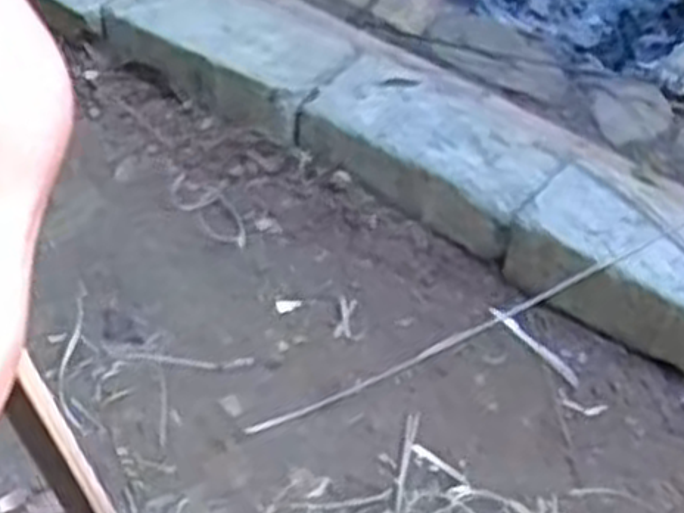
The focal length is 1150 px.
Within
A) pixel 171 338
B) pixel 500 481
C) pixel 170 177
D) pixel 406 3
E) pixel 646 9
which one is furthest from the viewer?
pixel 646 9

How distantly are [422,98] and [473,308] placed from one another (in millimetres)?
193

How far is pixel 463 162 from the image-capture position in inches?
35.49

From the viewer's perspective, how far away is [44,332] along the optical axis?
82.9 centimetres

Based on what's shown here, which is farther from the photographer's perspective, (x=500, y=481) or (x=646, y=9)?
(x=646, y=9)

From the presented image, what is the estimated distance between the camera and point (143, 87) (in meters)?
1.022

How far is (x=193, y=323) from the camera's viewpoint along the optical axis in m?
0.878

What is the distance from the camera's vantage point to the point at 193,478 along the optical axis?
0.774m

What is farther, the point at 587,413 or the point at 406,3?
the point at 406,3

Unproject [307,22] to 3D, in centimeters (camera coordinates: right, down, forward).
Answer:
(-3.0, -20.8, 103.1)

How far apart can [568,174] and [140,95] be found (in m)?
0.379

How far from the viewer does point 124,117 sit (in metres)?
1.000

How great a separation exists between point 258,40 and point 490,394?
0.370 meters

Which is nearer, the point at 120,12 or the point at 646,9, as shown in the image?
the point at 120,12

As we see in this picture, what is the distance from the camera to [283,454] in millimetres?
793

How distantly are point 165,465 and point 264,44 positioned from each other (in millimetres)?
388

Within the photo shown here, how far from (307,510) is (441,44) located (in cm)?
47.5

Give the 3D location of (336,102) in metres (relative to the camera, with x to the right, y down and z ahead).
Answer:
(-0.004, -0.127, 0.950)

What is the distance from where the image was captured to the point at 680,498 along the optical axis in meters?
0.778

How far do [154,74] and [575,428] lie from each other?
483 millimetres

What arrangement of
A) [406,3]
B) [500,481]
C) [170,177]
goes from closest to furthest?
[500,481] < [170,177] < [406,3]

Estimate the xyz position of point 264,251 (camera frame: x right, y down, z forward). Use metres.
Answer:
(-0.062, -0.004, 0.930)

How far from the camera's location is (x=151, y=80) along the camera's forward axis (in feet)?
3.360
